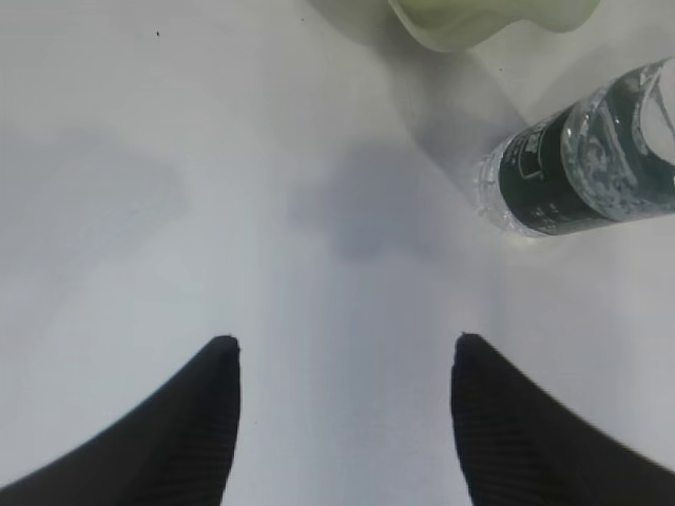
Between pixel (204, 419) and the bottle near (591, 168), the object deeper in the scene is the bottle near (591, 168).
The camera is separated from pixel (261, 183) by 26.0cm.
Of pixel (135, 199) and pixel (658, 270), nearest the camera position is pixel (135, 199).
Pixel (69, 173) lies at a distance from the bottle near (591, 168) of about 22.5cm.
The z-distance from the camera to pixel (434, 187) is 27.8cm.
